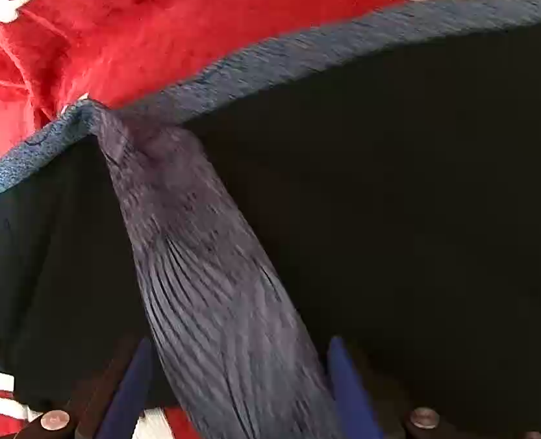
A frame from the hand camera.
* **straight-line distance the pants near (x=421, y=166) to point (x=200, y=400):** 12.6 cm
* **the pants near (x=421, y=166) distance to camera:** 15.8 cm
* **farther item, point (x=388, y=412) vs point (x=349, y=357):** point (x=349, y=357)
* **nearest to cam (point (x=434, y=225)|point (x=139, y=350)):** point (x=139, y=350)
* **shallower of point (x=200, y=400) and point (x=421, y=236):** point (x=200, y=400)
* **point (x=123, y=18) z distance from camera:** 26.2 cm
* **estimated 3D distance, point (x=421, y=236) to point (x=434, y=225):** 0.7 cm
